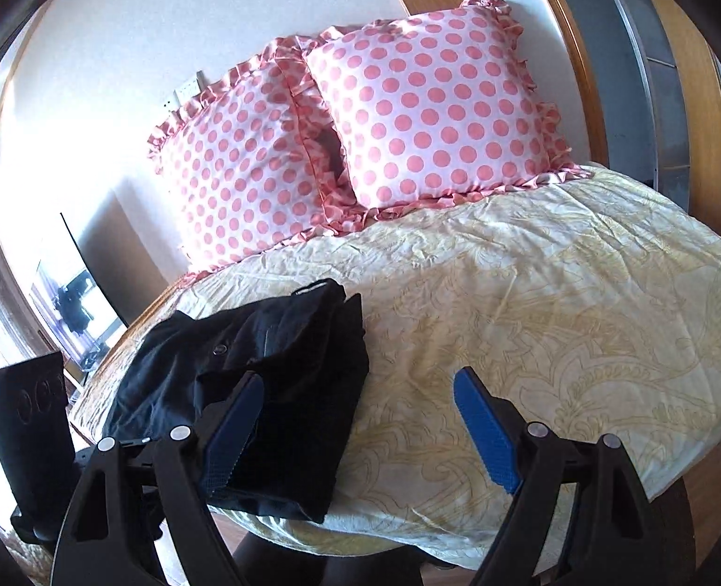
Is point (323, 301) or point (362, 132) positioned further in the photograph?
point (362, 132)

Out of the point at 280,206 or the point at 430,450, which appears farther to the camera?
the point at 280,206

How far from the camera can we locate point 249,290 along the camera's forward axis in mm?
461

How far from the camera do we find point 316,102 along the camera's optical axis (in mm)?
496

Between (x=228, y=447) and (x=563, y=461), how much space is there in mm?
97

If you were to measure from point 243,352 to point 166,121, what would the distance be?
2.485 feet

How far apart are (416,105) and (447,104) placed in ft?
0.166

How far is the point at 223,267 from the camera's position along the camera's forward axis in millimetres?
656

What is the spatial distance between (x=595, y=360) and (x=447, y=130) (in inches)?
15.59

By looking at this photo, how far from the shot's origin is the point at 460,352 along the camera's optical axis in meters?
0.206

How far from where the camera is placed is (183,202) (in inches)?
23.50

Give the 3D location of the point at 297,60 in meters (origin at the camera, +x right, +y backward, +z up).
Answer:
(-0.134, -0.456, 0.495)

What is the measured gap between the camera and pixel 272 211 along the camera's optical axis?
1.808 feet

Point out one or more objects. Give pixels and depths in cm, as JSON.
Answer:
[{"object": "black fabric pants", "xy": [305, 412], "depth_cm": 16.3}, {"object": "yellow patterned bed", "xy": [524, 329], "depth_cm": 20.0}]

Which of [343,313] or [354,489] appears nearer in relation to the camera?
[354,489]

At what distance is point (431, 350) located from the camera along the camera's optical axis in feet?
0.712

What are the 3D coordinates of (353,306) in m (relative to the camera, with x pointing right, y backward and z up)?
(-0.006, -0.262, -0.012)

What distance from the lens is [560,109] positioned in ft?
1.443
